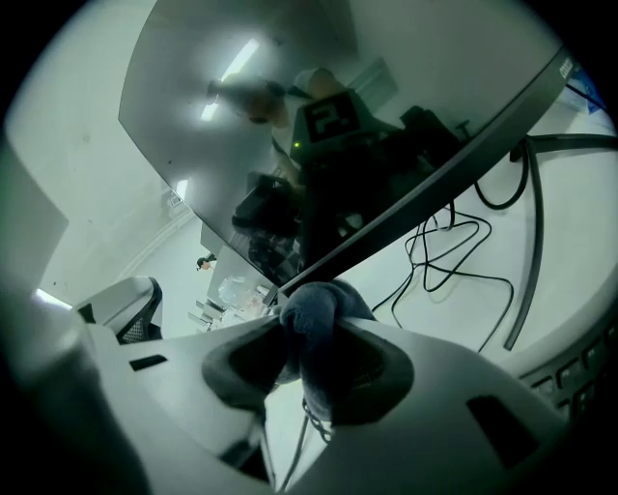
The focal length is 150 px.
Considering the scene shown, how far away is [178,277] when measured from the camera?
8.688 ft

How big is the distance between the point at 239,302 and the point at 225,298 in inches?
1.97

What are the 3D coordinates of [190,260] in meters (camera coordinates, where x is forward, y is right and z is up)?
(3.007, -2.862, -0.401)

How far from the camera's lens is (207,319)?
2103 mm

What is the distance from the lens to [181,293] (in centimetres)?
256.1

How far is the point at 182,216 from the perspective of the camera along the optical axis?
297.4 cm

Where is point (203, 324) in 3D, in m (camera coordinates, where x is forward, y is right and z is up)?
(2.080, -1.857, -1.427)

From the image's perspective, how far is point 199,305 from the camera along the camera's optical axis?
2.213m

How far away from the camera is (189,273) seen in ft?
9.425

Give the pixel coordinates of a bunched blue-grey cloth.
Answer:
(316, 353)

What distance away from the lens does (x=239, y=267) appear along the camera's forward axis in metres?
0.503

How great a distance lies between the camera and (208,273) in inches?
125.17

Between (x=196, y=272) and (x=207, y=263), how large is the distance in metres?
0.755
